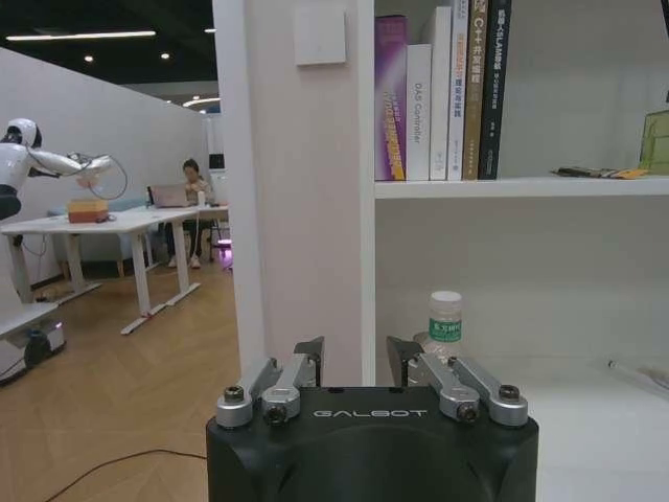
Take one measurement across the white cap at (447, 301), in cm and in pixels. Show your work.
Physical span ≈ 3.9 cm
Endpoints: (430, 301), (461, 301)
Span in the image = 461 − 430 = 31 px
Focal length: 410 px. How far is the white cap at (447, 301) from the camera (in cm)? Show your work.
Distance from the camera = focal length × physical span ÷ span in the image = 410 × 3.9 ÷ 31 = 51.6 cm
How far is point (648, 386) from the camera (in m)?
0.675
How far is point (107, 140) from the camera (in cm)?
453.5
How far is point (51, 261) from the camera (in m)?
3.888
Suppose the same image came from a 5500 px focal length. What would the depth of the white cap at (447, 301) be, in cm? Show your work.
Distance from the camera = focal length × physical span ÷ span in the image = 5500 × 3.9 ÷ 31 = 691.9 cm
